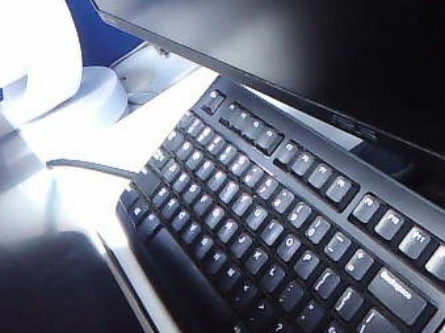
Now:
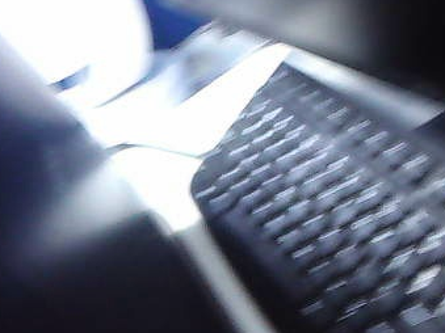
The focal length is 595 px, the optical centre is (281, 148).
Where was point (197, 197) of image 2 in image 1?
[126, 217]
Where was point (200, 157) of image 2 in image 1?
[129, 178]
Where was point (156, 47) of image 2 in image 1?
[91, 65]
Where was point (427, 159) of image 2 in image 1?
[350, 182]
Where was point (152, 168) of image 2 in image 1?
[80, 188]
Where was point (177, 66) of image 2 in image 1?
[110, 84]
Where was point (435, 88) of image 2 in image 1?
[352, 115]
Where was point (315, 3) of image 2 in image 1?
[241, 29]
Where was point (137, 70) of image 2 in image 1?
[67, 87]
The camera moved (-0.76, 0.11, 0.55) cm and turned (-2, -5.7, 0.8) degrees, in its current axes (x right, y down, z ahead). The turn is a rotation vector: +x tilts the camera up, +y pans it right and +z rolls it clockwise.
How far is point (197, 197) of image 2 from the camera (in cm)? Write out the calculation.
Same point in image 1: (126, 217)
Lens distortion: small
Corrected for the turn = (126, 217) rotated by (2, 5.7, -0.8) degrees = (189, 197)
Parallax in x = 189 - 197 = -8 px, too small to triangulate
Depth ≈ 47.7 cm
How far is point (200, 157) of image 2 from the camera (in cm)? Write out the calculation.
Same point in image 1: (129, 178)
Lens distortion: small
Corrected for the turn = (129, 178) rotated by (2, 5.7, -0.8) degrees = (191, 158)
Parallax in x = 191 - 200 = -9 px, too small to triangulate
Depth ≈ 53.7 cm
